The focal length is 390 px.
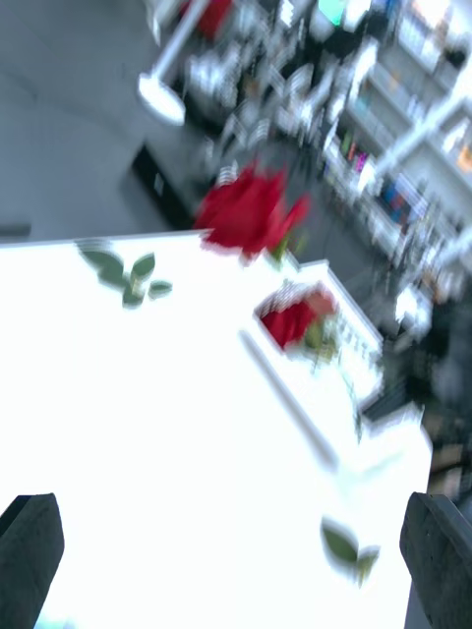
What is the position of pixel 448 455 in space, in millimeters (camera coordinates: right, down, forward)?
(621, 408, 1105)

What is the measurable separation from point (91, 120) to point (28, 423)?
8.286 feet

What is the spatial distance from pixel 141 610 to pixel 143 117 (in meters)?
3.137

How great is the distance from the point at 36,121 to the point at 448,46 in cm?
358.1

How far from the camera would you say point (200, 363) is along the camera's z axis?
1.963ft

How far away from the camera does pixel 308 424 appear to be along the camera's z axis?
67.9 centimetres

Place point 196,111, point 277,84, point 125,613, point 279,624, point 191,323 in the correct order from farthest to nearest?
point 196,111, point 277,84, point 191,323, point 279,624, point 125,613

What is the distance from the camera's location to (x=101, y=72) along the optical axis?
2933mm

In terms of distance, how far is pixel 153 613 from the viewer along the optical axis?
0.355 meters

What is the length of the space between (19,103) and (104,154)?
0.483 metres

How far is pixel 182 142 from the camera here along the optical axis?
269.1 cm

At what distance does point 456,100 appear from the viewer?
3.560 metres

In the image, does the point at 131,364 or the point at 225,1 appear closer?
the point at 131,364

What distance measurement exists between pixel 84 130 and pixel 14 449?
239.5 cm

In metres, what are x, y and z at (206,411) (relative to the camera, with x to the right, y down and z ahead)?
(-0.040, 0.137, 0.548)

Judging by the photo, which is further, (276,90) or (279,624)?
(276,90)

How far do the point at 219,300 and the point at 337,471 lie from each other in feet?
1.215

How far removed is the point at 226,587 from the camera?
0.415 metres

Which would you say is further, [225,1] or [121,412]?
[225,1]

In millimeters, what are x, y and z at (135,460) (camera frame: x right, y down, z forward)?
(-111, 164, 433)

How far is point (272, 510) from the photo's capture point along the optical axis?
52.0 centimetres

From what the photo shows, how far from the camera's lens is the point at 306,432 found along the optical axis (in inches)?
26.37

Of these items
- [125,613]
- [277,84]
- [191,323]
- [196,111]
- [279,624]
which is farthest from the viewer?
[196,111]
